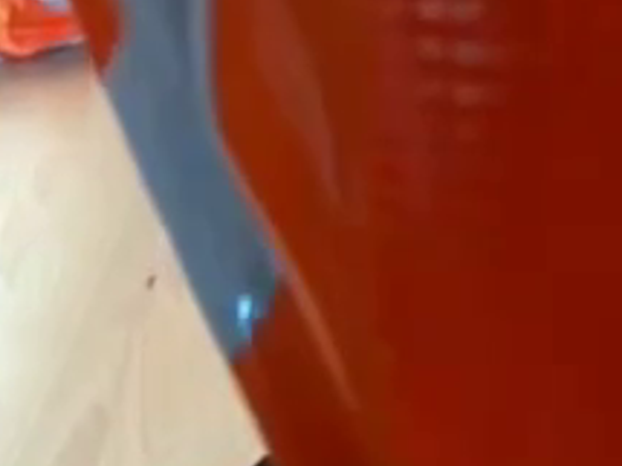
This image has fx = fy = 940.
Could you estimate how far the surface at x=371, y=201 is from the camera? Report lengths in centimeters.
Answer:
Depth: 5.6 centimeters.
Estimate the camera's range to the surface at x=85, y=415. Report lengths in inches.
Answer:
The depth is 10.5 inches.
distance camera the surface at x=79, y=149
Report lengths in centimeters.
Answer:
36.2 centimeters, roughly.
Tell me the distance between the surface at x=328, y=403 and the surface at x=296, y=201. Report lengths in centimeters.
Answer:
Best guess: 1.4 centimeters.
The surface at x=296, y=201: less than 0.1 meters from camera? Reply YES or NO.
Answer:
YES
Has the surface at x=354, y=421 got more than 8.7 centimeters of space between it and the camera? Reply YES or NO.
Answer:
NO
